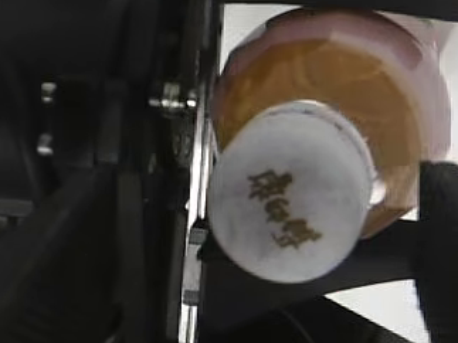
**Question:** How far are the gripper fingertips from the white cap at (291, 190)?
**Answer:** 0.006 metres

